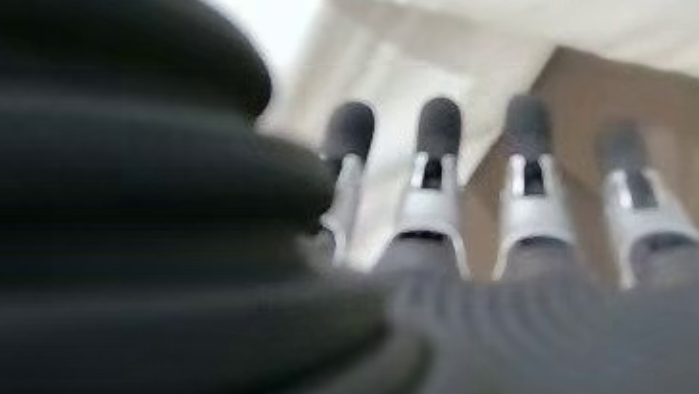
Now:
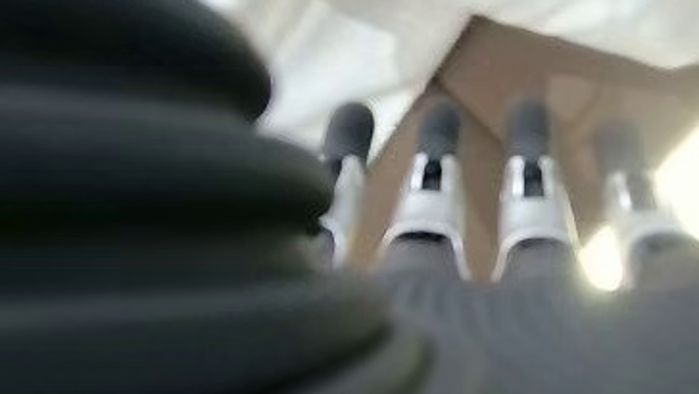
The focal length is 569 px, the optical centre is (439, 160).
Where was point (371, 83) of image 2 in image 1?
hidden
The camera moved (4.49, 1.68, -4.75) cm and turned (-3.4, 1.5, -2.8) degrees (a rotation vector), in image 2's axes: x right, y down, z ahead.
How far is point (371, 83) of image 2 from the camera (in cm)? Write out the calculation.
Same point in image 1: hidden, so can't triangulate
Depth ≈ 42.1 cm
